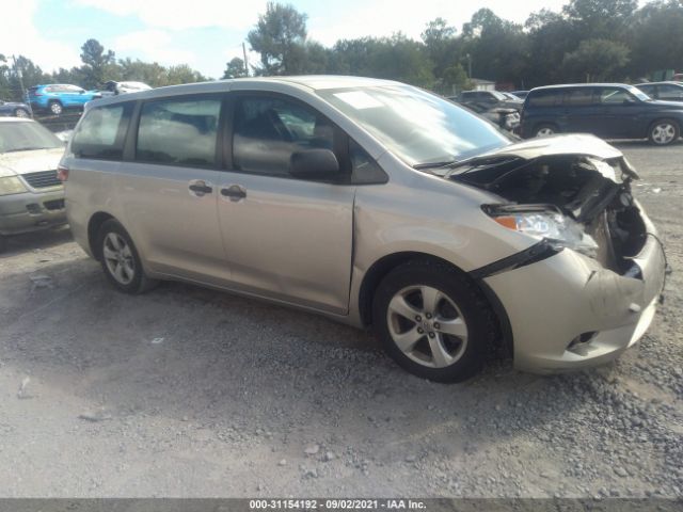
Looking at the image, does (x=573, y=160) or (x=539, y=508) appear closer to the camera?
(x=539, y=508)

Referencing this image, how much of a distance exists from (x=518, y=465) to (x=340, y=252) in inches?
59.1

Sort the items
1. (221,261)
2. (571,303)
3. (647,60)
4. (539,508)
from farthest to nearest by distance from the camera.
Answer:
(647,60) → (221,261) → (571,303) → (539,508)

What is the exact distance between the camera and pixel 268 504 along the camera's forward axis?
238 cm

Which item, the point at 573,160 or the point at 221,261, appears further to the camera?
the point at 221,261

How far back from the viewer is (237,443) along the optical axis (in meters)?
2.79

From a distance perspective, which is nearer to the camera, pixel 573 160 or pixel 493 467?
pixel 493 467

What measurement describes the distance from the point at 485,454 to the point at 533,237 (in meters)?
1.06

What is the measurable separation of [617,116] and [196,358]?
13318mm

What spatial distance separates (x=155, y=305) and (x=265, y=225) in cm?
171

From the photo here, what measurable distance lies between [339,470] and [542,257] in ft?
4.56

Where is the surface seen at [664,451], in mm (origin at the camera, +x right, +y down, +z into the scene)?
(1443, 876, 2471)

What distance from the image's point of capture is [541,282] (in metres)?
2.67

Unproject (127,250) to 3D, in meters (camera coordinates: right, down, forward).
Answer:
(-1.89, -0.05, 4.87)

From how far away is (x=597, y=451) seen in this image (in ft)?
8.27

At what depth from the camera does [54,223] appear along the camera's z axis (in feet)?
23.8

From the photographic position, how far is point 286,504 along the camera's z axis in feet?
7.75

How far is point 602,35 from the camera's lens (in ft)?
199

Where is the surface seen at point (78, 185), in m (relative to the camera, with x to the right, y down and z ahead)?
(-2.42, -0.65, 5.09)

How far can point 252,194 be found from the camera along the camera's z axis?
3.66 m

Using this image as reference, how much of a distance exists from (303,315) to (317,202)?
4.01 feet

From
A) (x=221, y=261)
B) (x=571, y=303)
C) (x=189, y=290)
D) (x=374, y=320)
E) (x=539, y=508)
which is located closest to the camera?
(x=539, y=508)

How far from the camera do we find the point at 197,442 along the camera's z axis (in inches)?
111
